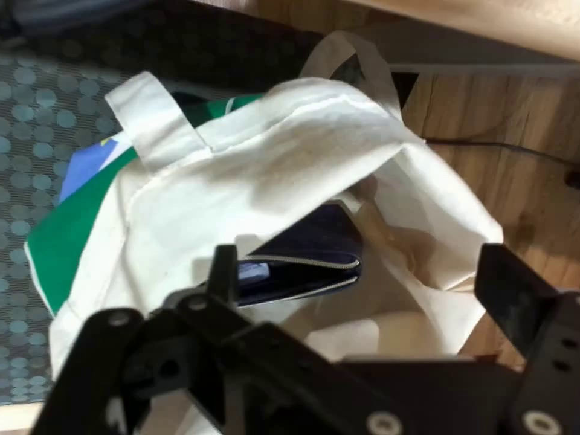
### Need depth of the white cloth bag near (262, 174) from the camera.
around 198 mm

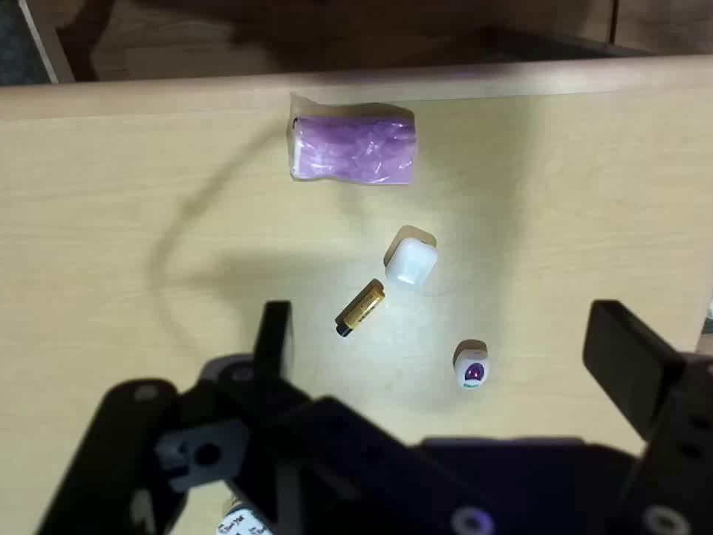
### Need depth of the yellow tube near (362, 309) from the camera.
around 595 mm

